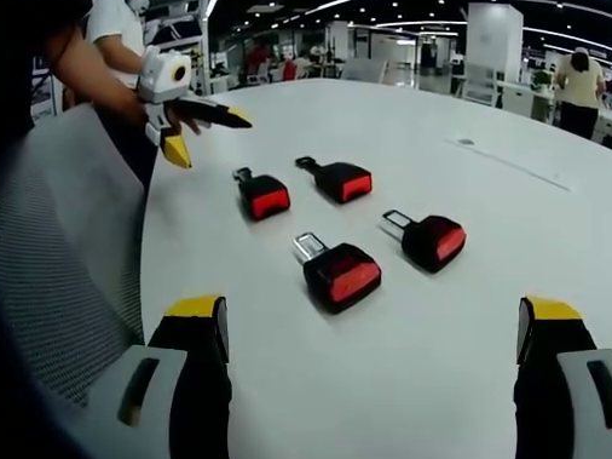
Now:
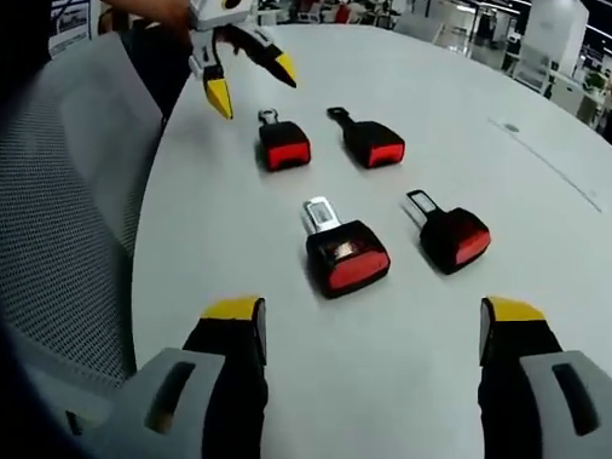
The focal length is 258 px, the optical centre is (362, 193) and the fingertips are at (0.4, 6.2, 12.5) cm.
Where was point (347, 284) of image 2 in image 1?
[347, 295]
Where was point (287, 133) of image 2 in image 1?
[264, 185]
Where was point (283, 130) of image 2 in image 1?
[260, 183]
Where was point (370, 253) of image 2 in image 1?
[362, 266]
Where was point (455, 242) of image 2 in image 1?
[434, 243]
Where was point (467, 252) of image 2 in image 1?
[447, 248]
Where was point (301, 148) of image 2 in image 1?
[281, 194]
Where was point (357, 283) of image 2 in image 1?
[356, 294]
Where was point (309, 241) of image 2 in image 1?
[305, 268]
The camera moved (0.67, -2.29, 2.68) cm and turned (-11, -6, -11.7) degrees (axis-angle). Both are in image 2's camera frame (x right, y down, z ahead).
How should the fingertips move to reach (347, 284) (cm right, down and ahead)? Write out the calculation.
Same point in image 1: (347, 295)
Lens distortion: small
With the camera's turn undone = (347, 295) rotated by (11, 6, 11.7) degrees = (360, 239)
Disparity in y = 239 - 284 = -45 px
Pixels from centre = 239 - 193 = 46 px
Depth = (focal length × move down - pixels from centre × move ahead) / disparity = (258 × (-2.29) - 46 × 2.68) / (-45) = (-590.82 - 123.28) / (-45) = -714.1 / (-45) = 15.9 cm
Right of the camera ≈ -1.0 cm
Down from the camera ≈ 5.9 cm
Offset = (right, down, depth) - fingertips = (-1.0, 5.9, 15.9) - (0.4, 6.2, 12.5) = (-1.4, -0.3, 3.4) cm
Would the fingertips close on that exact spot? no
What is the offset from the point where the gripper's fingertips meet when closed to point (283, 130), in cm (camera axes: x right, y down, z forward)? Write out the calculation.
Same point in image 1: (260, 183)
Lens distortion: too large to triangulate
Depth by eye ≈ 27.8 cm
Right of the camera ≈ -9.0 cm
Down from the camera ≈ -7.2 cm
Offset = (right, down, depth) - fingertips = (-9.0, -7.2, 27.8) - (0.4, 6.2, 12.5) = (-9.4, -13.4, 15.3) cm
Would the fingertips close on that exact spot? no
